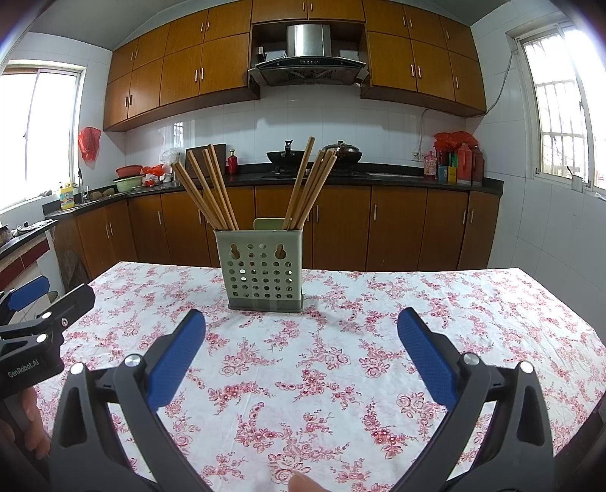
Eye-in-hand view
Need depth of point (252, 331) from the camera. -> Close to 12.9 inches.
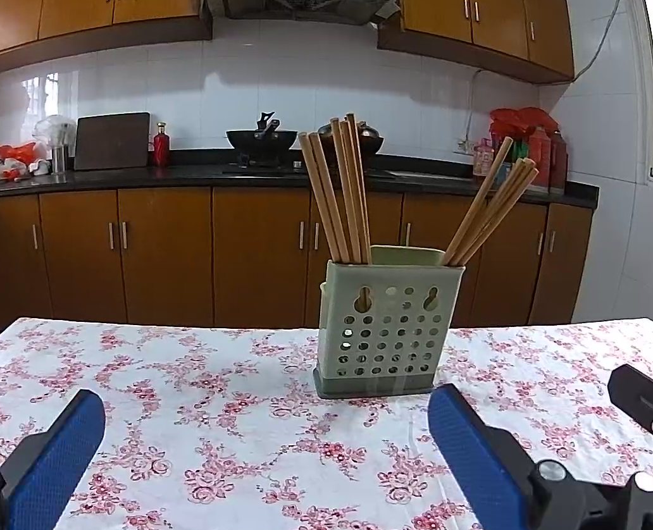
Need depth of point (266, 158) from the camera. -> Close to 64.8 inches.
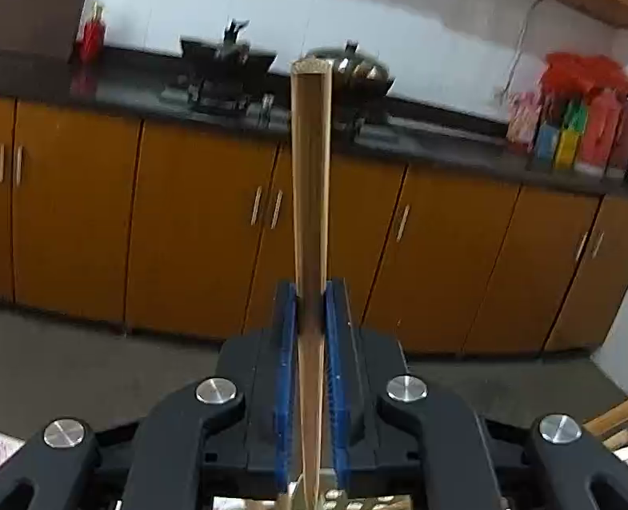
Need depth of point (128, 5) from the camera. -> Close to 61.2 inches.
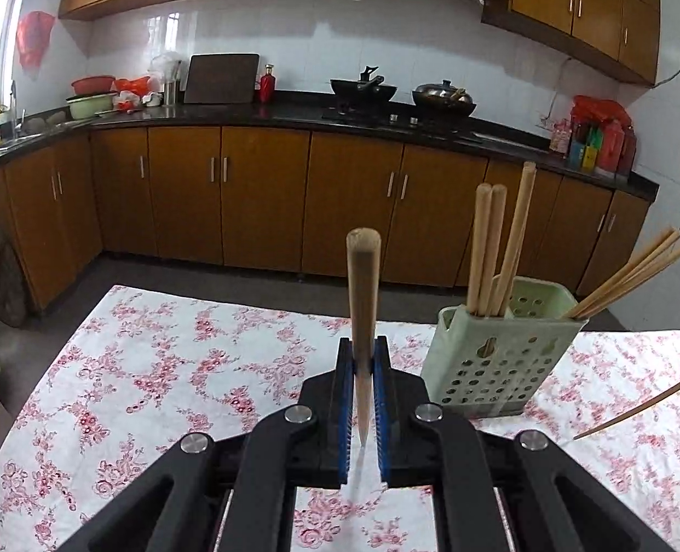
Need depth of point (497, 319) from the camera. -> Close to 9.4 inches.
